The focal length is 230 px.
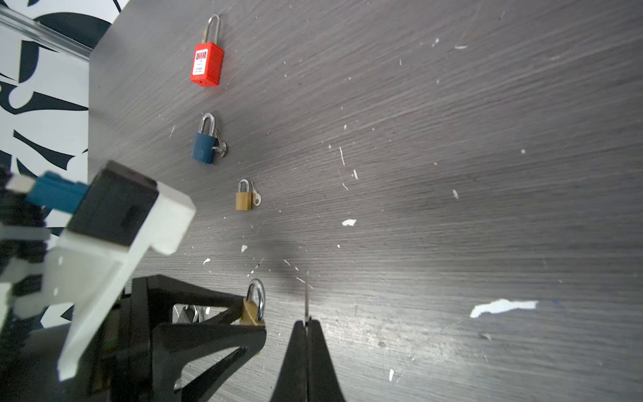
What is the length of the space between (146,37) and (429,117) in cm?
54.7

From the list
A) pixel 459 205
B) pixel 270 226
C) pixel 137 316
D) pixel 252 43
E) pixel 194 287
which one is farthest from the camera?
pixel 252 43

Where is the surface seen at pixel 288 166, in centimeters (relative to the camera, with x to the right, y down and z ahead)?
(-2.0, -3.6, 23.9)

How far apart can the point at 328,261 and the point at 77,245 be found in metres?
0.166

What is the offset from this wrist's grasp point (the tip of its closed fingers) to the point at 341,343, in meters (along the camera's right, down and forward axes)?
(0.031, 0.065, 0.103)

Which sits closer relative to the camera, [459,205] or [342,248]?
[459,205]

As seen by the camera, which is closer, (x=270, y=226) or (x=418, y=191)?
(x=418, y=191)

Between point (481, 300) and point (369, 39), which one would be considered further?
point (369, 39)

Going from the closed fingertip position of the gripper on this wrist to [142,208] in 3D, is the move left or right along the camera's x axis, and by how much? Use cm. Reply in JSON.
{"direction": "left", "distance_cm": 8.0}

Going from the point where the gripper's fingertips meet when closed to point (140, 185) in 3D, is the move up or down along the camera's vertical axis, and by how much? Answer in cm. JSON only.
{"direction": "up", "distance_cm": 5.9}

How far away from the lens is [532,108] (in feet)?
0.455

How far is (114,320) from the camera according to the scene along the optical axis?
13.1cm

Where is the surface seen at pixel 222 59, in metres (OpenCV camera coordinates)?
(-0.115, -0.184, 0.308)

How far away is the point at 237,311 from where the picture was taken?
0.197 metres

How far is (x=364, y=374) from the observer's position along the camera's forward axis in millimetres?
185

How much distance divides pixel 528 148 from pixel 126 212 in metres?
0.229

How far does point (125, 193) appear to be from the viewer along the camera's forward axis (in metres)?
0.106

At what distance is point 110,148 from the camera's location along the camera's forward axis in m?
0.521

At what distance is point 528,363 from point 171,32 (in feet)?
1.902

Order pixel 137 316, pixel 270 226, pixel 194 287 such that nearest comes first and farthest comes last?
pixel 137 316 → pixel 194 287 → pixel 270 226

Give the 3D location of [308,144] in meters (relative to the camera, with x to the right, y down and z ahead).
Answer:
(0.001, -0.055, 0.226)

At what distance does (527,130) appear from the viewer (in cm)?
13.9

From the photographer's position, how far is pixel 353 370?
19.0 cm

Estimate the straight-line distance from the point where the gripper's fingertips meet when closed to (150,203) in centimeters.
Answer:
9.4

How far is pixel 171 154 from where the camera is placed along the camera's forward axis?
369mm

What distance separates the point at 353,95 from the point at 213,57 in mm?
210

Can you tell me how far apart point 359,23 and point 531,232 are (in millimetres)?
202
